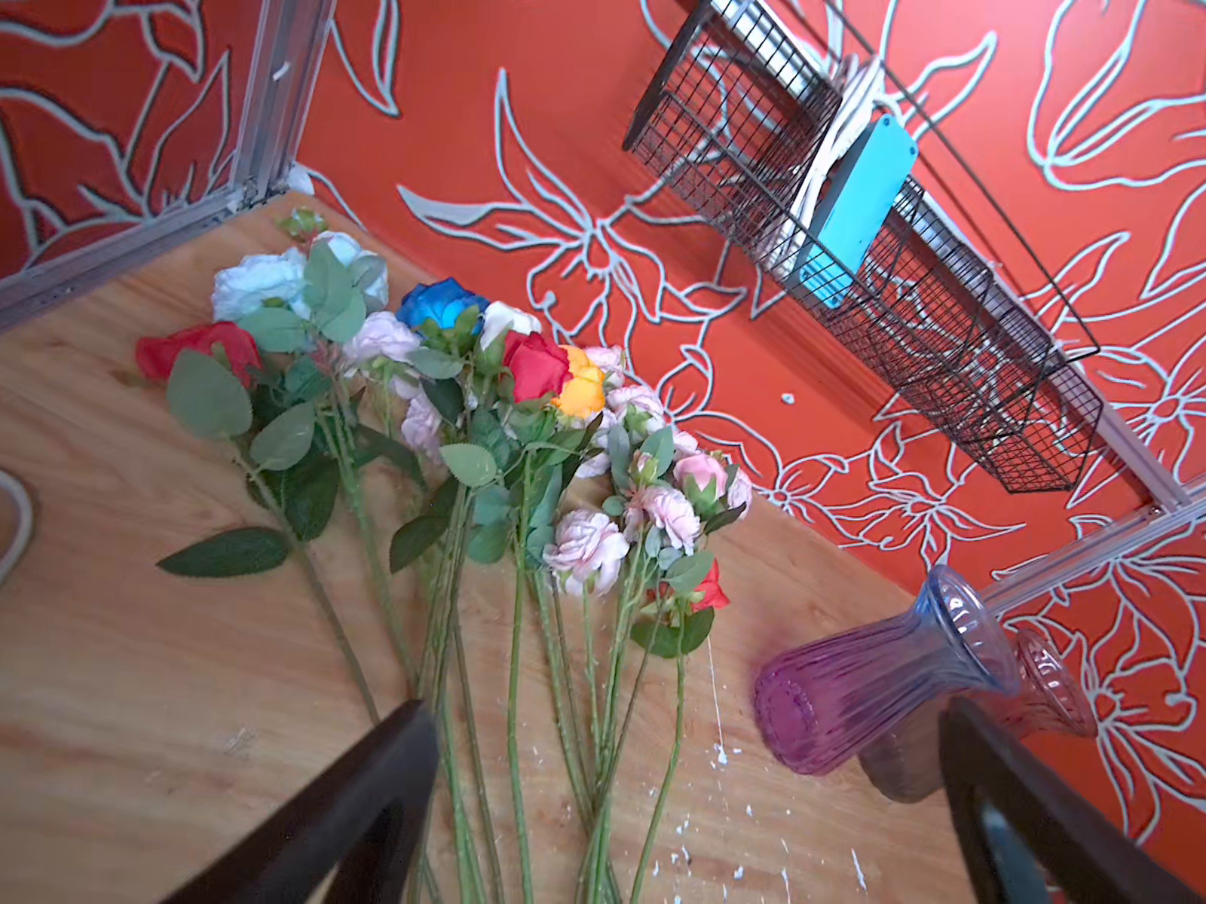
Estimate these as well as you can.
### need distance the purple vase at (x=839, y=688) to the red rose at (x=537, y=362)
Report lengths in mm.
357

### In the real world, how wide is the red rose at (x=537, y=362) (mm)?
46

